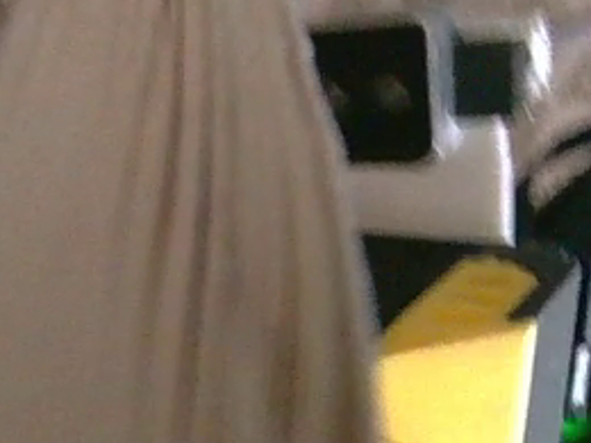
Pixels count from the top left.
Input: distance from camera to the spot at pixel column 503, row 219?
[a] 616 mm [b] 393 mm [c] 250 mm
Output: c
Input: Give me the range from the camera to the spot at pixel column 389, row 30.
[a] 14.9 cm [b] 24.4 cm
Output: b
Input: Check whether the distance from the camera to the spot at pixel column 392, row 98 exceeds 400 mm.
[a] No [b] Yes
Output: a
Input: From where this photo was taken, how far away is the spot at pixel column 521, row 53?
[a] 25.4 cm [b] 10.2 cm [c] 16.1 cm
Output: a
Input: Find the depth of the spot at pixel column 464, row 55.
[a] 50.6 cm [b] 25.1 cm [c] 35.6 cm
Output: b
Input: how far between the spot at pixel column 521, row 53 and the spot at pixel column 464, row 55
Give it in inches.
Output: 0.6 in
